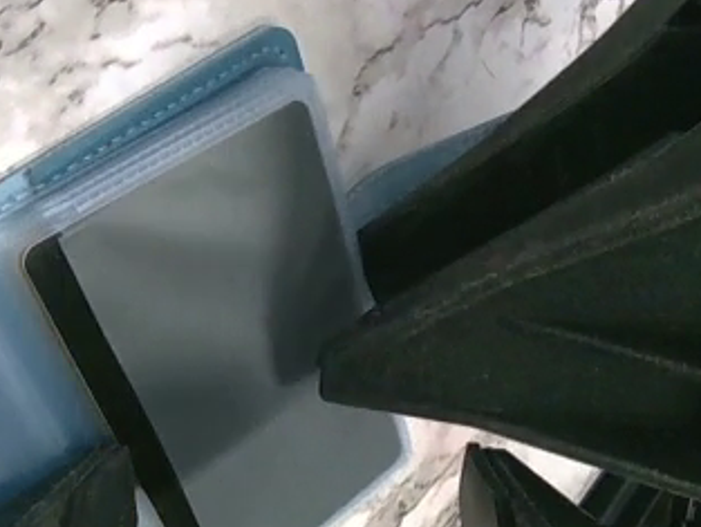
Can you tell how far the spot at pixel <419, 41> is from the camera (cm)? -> 20.1 cm.
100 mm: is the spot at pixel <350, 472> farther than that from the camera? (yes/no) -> Yes.
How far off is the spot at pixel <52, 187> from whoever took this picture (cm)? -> 13.4 cm.
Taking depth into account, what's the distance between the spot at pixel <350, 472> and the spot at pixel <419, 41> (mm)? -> 96 mm.
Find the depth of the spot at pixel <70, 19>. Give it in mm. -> 134 mm.
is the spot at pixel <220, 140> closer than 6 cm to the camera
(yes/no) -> No.
